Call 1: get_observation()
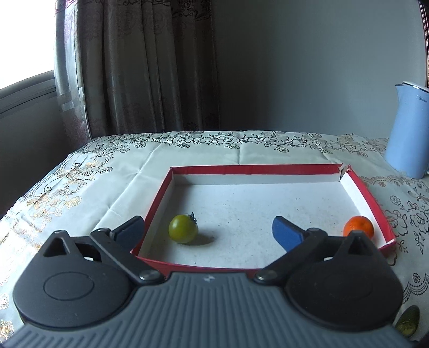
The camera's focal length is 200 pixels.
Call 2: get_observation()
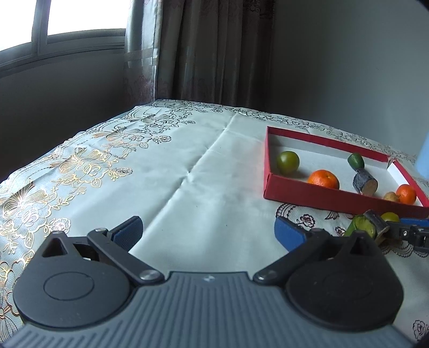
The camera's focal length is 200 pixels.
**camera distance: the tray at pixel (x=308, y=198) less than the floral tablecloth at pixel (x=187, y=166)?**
Yes

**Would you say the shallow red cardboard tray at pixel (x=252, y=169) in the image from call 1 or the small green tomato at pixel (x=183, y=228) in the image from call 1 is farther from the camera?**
It would be the shallow red cardboard tray.

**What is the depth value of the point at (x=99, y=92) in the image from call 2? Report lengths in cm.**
I'd estimate 65.4 centimetres.

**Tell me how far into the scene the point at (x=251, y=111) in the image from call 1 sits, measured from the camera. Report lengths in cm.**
Somewhere near 114.6 centimetres.

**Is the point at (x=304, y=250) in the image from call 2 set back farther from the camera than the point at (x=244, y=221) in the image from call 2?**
No

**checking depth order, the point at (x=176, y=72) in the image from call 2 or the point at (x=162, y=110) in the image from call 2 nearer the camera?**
The point at (x=162, y=110) in the image from call 2, by the look of it.

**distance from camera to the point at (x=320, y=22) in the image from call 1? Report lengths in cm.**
It's about 68.5 centimetres away.

